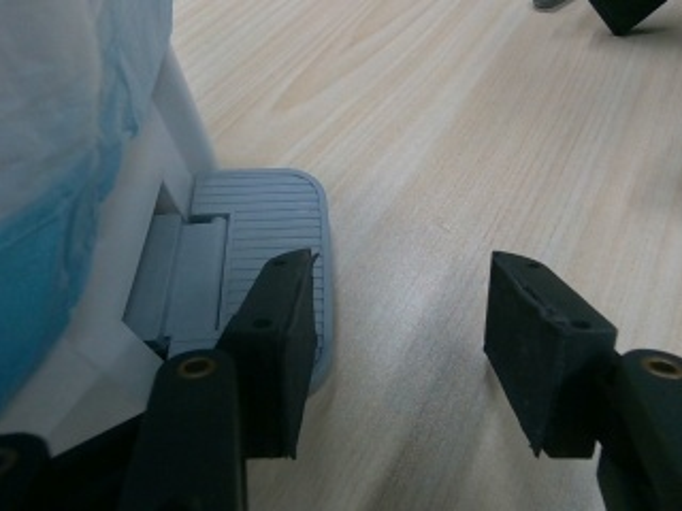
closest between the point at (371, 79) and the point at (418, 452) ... the point at (418, 452)
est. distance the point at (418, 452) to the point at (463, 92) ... 5.4 in
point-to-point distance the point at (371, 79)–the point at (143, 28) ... 4.8 in
